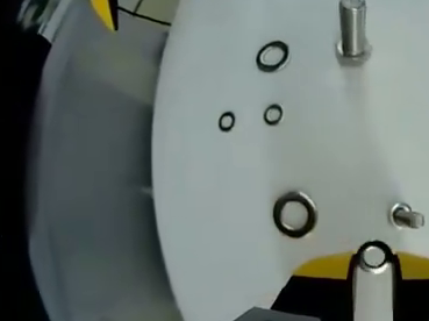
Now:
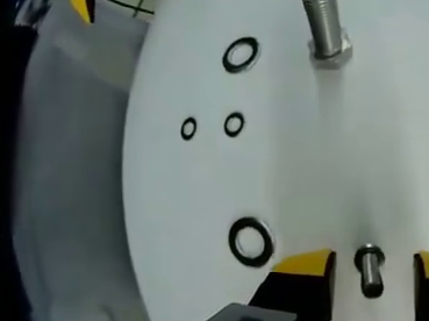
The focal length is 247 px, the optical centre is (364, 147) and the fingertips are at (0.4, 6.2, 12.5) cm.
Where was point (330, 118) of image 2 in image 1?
[358, 106]
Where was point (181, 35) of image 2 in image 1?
[208, 40]
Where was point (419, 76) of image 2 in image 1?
[427, 70]
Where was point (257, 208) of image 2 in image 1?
[299, 185]
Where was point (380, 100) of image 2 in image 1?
[397, 91]
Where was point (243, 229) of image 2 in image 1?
[287, 203]
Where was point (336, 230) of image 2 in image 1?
[368, 211]
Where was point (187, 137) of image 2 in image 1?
[226, 129]
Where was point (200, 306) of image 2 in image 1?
[237, 296]
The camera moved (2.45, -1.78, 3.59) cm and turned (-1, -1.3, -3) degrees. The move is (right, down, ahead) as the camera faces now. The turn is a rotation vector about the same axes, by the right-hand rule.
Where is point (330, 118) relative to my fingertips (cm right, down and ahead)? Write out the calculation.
In image 1: (358, 106)
Lens distortion: small
With the camera's turn undone = (358, 106) rotated by (1, 1.3, 3) degrees = (366, 101)
Disparity in x = 366 − 330 = 36 px
Pixels from centre = 366 − 364 = 2 px
Depth = (focal length × move right − pixels from centre × move ahead) / disparity = (247 × 2.45 − 2 × 3.59) / 36 = (605.15 − 7.18) / 36 = 597.97 / 36 = 16.6 cm
Right of the camera = (x − centre x) × depth / focal length = (330 − 364) × 16.6 / 247 = -2.3 cm
Down from the camera = (y − centre y) × depth / focal length = (118 − 147) × 16.6 / 247 = -1.9 cm
From the fingertips = (right, down, depth) − fingertips = (-2.3, -1.9, 16.6) − (0.4, 6.2, 12.5) = (-2.7, -8.1, 4.1) cm
Between the fingers? no
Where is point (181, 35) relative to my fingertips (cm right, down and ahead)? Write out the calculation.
In image 1: (208, 40)
Lens distortion: too large to triangulate
Depth by eye ≈ 18.2 cm
Right of the camera ≈ -18.7 cm
Down from the camera ≈ -11.5 cm
From the fingertips = (right, down, depth) − fingertips = (-18.7, -11.5, 18.2) − (0.4, 6.2, 12.5) = (-19.1, -17.7, 5.7) cm
Between the fingers? no
